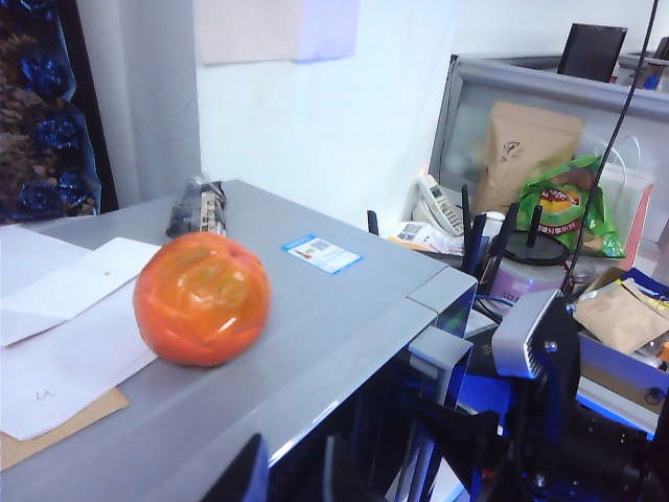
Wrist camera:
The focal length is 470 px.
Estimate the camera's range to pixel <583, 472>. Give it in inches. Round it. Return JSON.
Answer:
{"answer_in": 11}
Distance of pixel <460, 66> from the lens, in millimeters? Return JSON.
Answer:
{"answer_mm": 1127}
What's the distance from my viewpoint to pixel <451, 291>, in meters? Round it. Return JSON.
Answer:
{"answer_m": 0.39}
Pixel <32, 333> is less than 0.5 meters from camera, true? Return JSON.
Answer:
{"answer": true}
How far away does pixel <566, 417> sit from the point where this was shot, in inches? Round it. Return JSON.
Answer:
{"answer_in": 11}
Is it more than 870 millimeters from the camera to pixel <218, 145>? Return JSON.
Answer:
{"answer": false}
